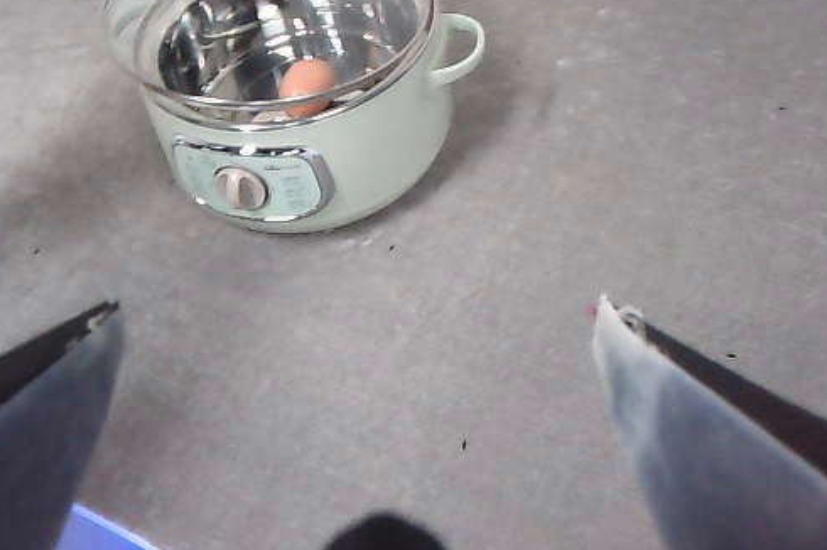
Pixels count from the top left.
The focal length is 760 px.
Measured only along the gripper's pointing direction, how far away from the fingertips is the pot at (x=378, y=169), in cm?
39.9 centimeters

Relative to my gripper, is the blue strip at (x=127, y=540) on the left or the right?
left

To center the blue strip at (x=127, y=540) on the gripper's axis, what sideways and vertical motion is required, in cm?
left 15.1 centimeters, down 30.7 centimeters

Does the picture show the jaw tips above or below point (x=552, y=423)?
above

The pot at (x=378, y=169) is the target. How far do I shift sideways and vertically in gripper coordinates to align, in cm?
right 0.4 centimeters, down 12.3 centimeters

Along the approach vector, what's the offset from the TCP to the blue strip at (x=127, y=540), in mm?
241 millimeters

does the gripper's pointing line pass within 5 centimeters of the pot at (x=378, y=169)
no

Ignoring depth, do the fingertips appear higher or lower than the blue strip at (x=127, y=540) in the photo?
higher

